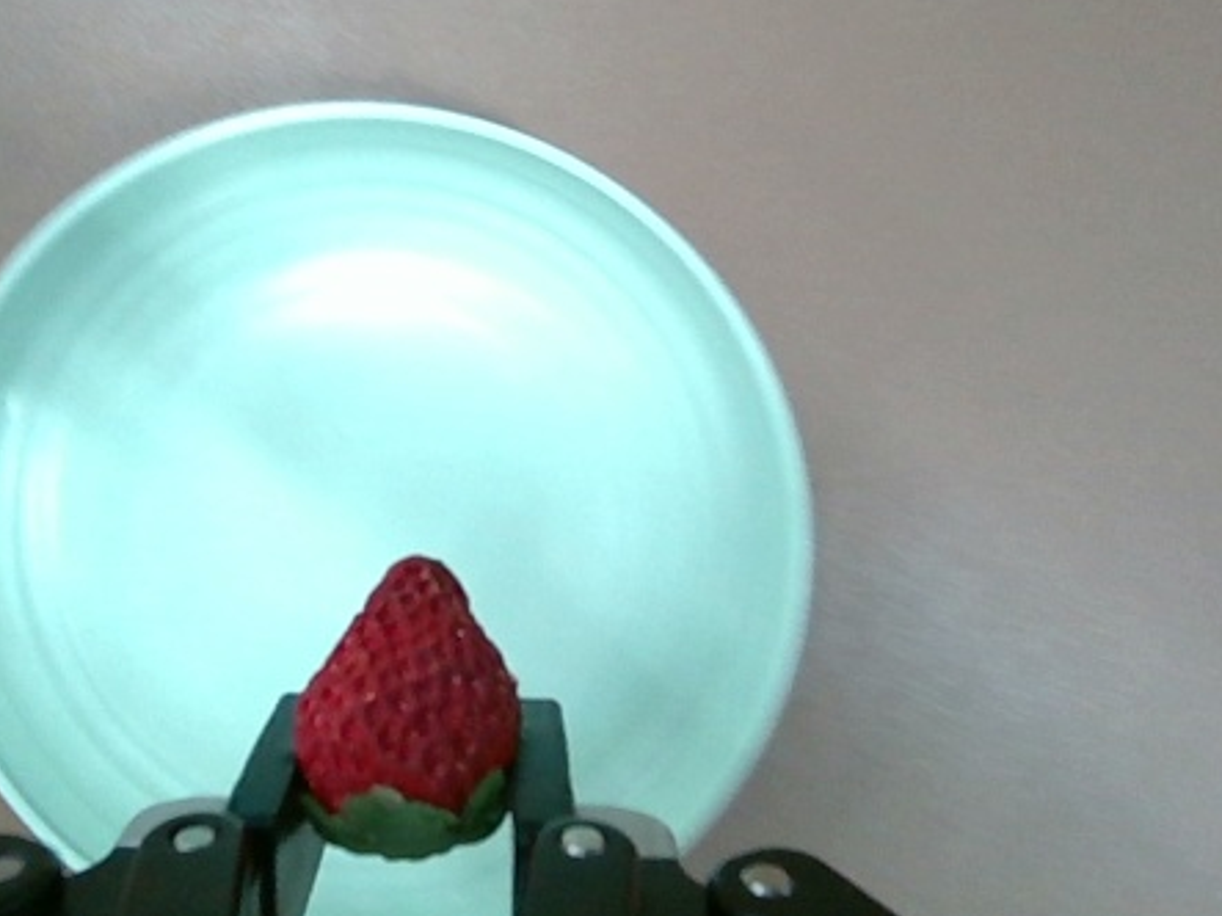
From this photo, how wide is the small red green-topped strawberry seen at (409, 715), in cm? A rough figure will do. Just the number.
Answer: 3
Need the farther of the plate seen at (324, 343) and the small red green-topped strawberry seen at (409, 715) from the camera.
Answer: plate
